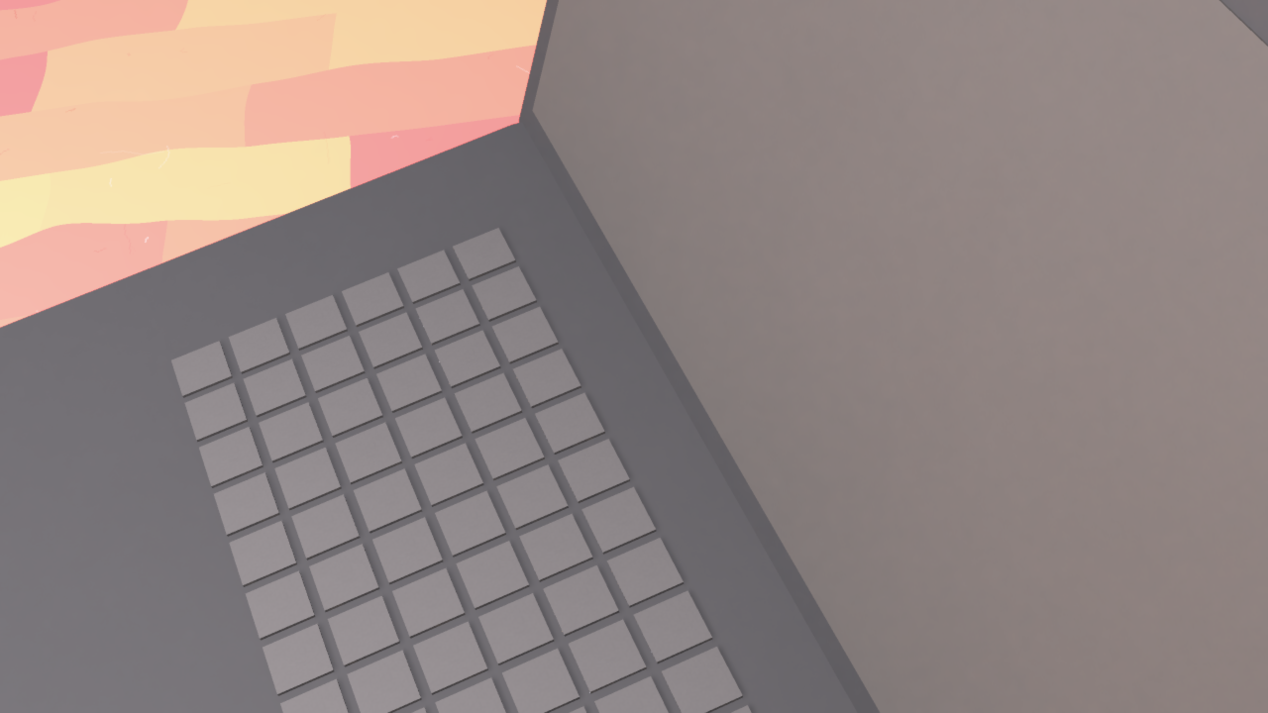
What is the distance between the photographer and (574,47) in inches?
21.72

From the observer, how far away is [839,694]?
0.447m

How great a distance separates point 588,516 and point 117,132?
0.867 feet

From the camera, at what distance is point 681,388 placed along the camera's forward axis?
1.679 ft

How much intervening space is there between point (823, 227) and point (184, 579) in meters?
0.209

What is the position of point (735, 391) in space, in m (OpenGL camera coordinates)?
(0.028, -0.010, -0.482)

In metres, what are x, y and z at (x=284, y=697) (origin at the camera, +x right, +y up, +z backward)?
(-0.093, -0.091, -0.470)

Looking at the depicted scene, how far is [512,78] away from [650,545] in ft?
0.709

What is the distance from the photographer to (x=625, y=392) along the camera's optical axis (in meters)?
0.518

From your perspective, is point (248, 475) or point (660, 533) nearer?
point (660, 533)

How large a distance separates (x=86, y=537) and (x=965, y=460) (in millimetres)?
265

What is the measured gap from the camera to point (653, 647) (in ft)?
1.517

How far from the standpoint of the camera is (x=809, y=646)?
457 mm

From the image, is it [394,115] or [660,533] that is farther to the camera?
[394,115]

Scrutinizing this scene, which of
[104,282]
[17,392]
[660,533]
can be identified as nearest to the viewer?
[660,533]

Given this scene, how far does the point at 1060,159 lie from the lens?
0.351m

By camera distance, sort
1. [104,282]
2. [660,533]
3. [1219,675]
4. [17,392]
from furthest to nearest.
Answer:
[104,282]
[17,392]
[660,533]
[1219,675]

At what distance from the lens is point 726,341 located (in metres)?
0.483

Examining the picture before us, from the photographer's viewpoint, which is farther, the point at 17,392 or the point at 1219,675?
the point at 17,392

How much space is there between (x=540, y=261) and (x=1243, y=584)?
284 mm

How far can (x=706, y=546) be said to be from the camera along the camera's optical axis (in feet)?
1.577

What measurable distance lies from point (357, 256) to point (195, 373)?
0.210 ft

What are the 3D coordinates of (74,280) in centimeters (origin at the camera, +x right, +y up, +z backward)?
(-19.0, 2.6, -59.7)
